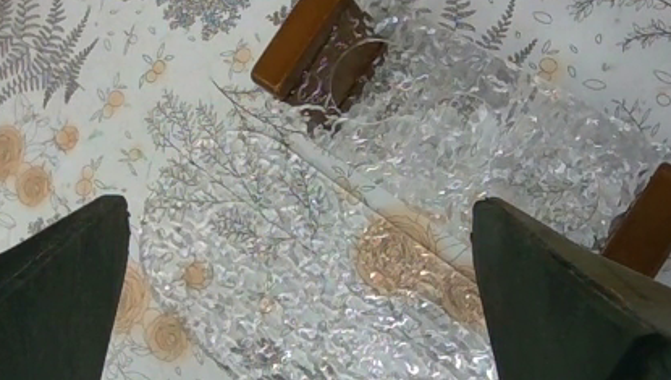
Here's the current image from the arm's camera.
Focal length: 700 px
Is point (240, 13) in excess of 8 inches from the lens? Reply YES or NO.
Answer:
YES
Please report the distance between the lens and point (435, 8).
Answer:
15.3 inches
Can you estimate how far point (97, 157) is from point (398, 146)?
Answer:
7.9 inches
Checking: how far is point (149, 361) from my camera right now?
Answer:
16.2 inches
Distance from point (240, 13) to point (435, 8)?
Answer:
4.9 inches
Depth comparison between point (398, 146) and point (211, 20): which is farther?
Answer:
point (211, 20)
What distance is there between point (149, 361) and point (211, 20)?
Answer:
8.4 inches
